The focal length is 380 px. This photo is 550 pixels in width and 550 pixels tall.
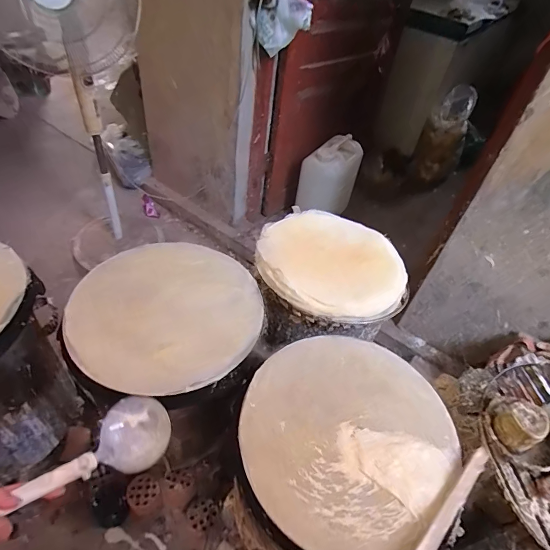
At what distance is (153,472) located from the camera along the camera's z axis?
1.200 meters

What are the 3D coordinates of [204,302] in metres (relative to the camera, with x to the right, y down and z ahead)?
(-0.153, 0.060, 0.824)

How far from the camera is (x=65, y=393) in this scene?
102.9cm

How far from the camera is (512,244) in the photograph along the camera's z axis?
49.15 inches

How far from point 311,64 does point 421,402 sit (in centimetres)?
154.1

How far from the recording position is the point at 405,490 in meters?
0.596

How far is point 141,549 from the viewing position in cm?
115.5

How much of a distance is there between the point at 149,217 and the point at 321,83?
4.182ft

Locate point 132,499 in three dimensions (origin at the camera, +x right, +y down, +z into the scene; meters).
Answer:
(-0.444, 0.697, 1.179)

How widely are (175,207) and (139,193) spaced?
33.7 centimetres

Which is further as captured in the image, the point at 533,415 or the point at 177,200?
the point at 177,200

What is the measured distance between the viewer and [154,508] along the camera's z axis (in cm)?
122.5

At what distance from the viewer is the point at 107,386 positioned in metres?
0.661

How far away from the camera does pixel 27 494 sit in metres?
0.438

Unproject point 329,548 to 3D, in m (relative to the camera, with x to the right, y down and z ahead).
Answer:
(0.078, 0.388, 0.538)

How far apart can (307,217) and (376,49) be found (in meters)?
1.341

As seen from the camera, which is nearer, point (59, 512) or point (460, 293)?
point (59, 512)

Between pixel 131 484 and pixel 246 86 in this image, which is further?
pixel 246 86

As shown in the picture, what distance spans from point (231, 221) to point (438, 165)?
1.530 m

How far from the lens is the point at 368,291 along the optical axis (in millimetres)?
934

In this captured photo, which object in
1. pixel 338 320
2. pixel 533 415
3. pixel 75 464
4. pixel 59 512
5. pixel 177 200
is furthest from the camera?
pixel 177 200

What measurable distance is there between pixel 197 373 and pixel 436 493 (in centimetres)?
44.0

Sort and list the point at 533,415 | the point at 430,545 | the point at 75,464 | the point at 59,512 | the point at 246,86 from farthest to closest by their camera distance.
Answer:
the point at 246,86 > the point at 59,512 > the point at 533,415 > the point at 430,545 > the point at 75,464
